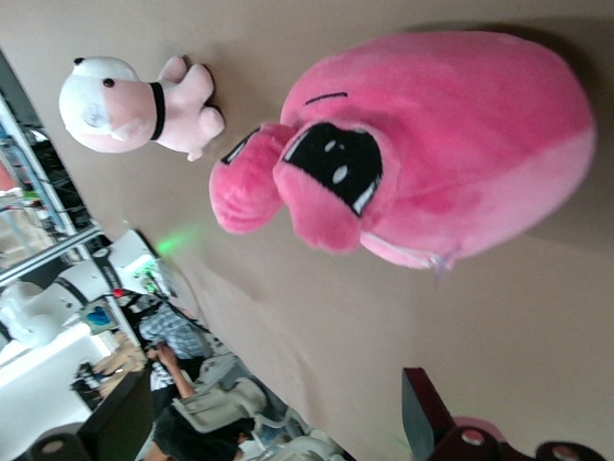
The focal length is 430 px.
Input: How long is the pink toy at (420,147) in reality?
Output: about 190 millimetres
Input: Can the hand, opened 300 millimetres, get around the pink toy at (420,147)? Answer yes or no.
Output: yes
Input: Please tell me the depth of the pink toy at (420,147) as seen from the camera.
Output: about 186 millimetres
